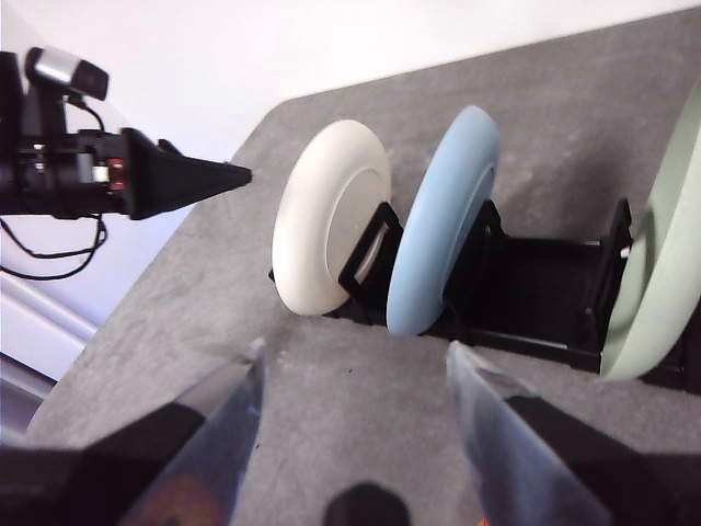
<question>how much do we translate the arm in the plane normal to the approach direction to target the blue plate located at [458, 180]
Give it in meters.</question>
<answer>0.067 meters right, 0.004 meters up</answer>
<question>How far ahead, along the approach direction, is the blue plate located at [458, 180] from the gripper fingers? Give it in meters.</question>
<answer>0.210 meters</answer>
